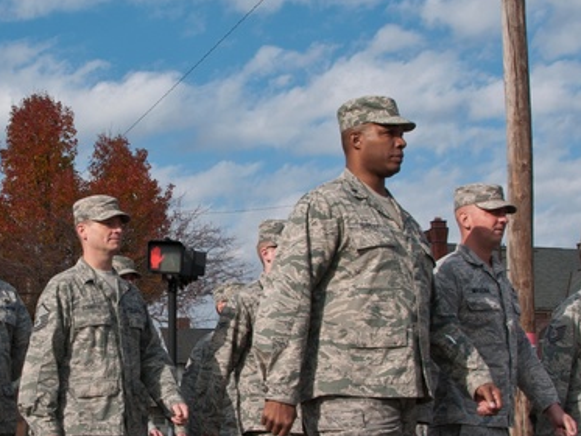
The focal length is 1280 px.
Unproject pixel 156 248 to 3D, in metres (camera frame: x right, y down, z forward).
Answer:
(-1.38, 0.31, 13.16)

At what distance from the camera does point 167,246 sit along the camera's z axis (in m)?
13.2

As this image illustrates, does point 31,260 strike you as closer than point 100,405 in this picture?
No

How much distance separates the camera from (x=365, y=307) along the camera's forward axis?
498 centimetres

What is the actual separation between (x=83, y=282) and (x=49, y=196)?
80.3ft

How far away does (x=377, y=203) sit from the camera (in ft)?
17.1

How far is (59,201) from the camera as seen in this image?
2976 cm

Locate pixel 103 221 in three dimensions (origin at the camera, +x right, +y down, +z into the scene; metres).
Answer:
(-0.91, 0.02, 6.19)

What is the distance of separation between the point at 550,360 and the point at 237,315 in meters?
1.73

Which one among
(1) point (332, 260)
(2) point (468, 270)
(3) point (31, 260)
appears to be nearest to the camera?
(1) point (332, 260)

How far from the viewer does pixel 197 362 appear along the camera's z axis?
23.8ft

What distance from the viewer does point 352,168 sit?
531 cm

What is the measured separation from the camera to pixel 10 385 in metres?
6.86

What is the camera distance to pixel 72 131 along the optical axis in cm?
3122

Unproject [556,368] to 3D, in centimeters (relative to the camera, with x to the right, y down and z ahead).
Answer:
(127, 73, 632)

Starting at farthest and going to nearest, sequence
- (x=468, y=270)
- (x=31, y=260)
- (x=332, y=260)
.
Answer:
1. (x=31, y=260)
2. (x=468, y=270)
3. (x=332, y=260)

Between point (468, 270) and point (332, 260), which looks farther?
point (468, 270)

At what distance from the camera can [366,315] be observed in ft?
16.3

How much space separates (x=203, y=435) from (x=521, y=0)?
7177mm

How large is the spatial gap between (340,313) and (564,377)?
1.76 meters

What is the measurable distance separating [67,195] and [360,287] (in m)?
25.3

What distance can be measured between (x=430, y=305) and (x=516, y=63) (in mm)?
7843
